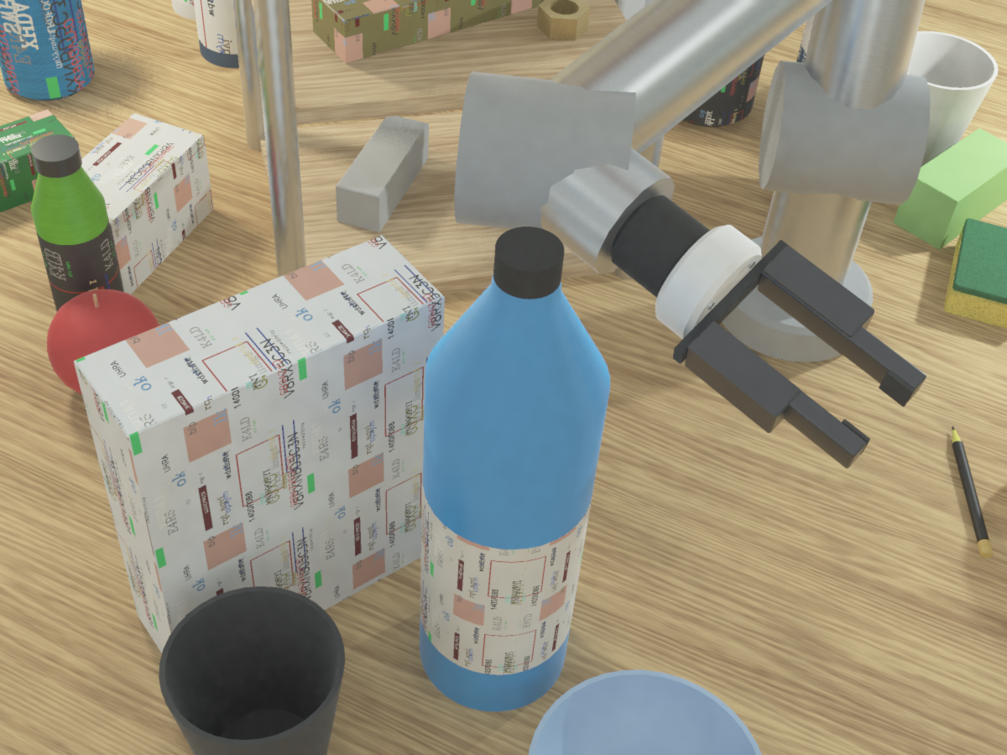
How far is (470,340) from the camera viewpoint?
58.5cm

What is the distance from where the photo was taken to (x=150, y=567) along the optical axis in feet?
2.239

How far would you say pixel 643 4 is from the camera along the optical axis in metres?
1.234

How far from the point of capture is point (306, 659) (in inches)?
27.77

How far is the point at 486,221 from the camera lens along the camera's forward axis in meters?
0.753

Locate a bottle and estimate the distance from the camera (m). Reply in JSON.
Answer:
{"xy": [508, 481], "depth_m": 0.605}

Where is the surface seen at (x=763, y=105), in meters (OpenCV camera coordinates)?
(0.241, -0.253, 1.209)

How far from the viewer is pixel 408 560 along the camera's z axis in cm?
81.8

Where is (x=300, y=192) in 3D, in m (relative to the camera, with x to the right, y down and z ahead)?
(-0.139, -0.127, 0.892)

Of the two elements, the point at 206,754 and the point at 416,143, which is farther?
the point at 416,143

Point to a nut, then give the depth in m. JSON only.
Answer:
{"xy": [563, 18], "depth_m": 0.918}

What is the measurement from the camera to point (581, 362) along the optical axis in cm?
59.1

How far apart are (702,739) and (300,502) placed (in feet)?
0.857

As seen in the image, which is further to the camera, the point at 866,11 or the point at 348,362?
the point at 866,11

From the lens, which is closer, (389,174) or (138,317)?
(138,317)

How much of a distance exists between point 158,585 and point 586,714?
24.7 centimetres

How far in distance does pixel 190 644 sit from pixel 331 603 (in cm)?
13.1

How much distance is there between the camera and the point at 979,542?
33.61 inches
